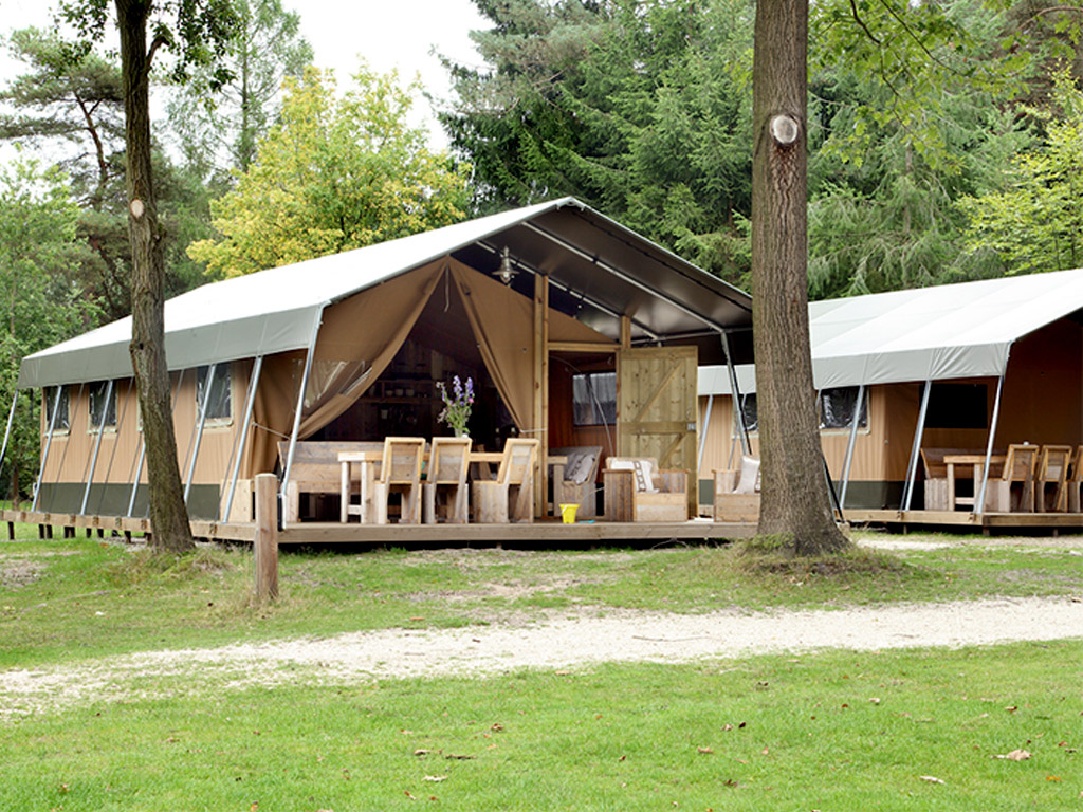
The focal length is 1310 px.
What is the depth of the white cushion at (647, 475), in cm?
1407.8
